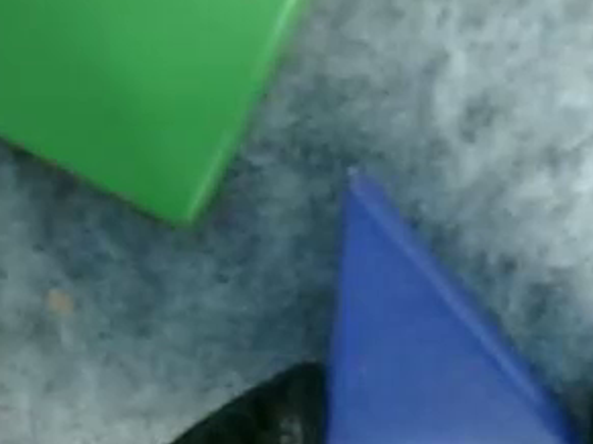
Please report the distance between the lens and the dark blue triangle at (424, 420). Use millimeters.
=> 108
Checking: how far is the spot at (198, 190) from my camera right now? Use millimeters.
=> 106
camera to the spot at (565, 9) distance pls
Use millimeters.
=> 103
